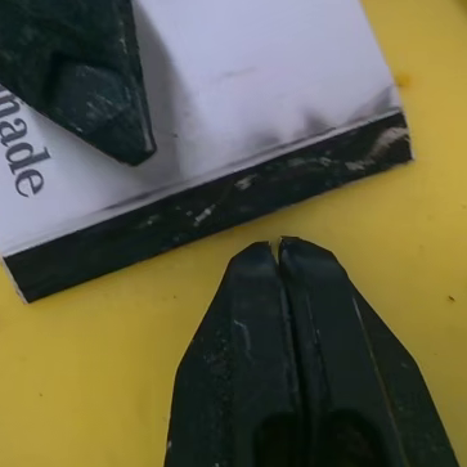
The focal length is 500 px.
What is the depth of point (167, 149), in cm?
9.8
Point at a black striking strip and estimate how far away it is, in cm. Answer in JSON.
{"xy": [178, 219], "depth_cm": 9.9}
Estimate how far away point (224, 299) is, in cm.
7.8
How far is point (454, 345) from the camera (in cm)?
9.1
